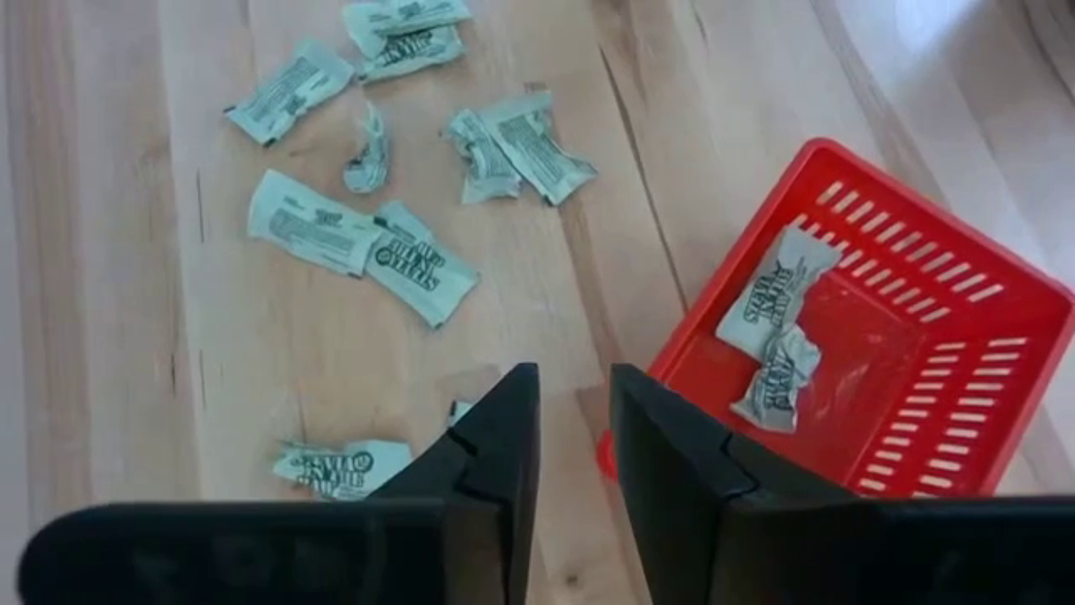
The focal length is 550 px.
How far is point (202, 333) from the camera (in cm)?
24.3
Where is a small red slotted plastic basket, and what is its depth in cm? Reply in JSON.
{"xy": [934, 318], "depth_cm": 23.6}
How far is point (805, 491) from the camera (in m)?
0.06
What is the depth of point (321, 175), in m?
0.26
